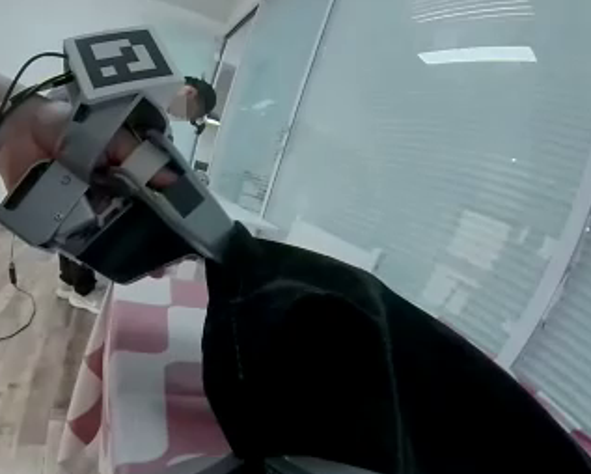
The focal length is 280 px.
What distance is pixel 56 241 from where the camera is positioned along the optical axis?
0.143 m

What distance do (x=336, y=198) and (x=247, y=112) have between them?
109.7cm

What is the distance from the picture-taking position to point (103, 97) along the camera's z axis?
136 mm

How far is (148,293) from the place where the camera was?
277mm

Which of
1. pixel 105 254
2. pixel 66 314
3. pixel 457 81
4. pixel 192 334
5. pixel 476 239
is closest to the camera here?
pixel 105 254

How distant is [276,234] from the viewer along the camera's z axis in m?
1.201

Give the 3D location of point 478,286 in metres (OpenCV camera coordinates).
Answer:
(0.384, 0.084, 0.542)

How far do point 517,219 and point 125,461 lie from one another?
68.9 centimetres

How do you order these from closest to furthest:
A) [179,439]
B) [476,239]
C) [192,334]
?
[179,439], [192,334], [476,239]

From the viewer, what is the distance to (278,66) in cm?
151.1

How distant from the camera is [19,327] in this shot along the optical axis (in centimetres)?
96.5

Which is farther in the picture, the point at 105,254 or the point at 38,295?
the point at 38,295

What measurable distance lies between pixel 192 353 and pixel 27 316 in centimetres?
159.1

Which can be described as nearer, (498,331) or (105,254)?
(105,254)

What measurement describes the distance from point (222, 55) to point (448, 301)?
3199 millimetres

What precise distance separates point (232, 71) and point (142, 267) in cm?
297.9

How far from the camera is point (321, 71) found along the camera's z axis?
1.172 metres

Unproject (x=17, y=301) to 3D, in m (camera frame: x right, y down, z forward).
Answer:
(-1.555, 0.259, 1.130)

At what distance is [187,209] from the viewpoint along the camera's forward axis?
0.567ft

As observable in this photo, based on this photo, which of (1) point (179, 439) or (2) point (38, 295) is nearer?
(1) point (179, 439)

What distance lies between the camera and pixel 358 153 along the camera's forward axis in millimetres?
915

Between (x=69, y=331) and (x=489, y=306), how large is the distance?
1.676 m

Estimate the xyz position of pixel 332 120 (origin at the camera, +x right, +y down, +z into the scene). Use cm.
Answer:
(13.8, -42.7, 104.9)
